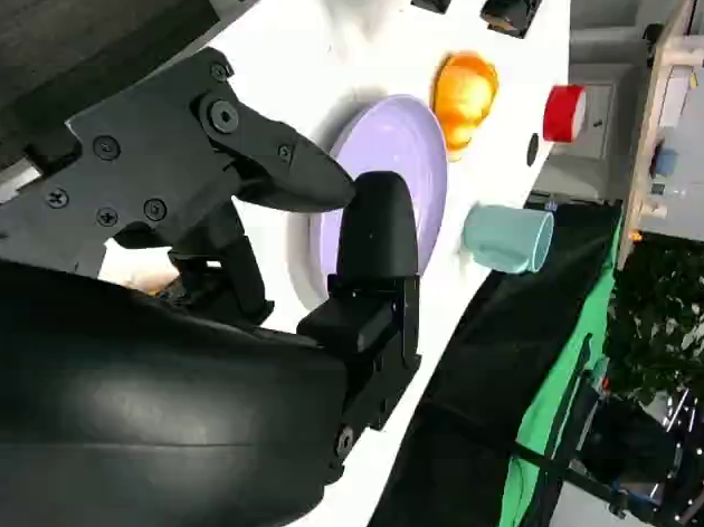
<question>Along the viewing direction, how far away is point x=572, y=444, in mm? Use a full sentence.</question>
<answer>From the lens, point x=572, y=444 is about 1365 mm away.</answer>
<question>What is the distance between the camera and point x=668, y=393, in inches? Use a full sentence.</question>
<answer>Looking through the camera, point x=668, y=393 is about 159 in away.</answer>
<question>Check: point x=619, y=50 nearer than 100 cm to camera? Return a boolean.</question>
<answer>false</answer>
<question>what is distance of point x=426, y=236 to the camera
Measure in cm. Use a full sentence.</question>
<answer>From where the picture was taken, point x=426, y=236 is about 44 cm away.</answer>
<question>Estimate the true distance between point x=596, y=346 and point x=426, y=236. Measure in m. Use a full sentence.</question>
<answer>The distance separating point x=596, y=346 and point x=426, y=236 is roughly 1.17 m.</answer>
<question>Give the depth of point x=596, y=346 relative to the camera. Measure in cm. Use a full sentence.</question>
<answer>Measured from the camera, point x=596, y=346 is 135 cm away.</answer>
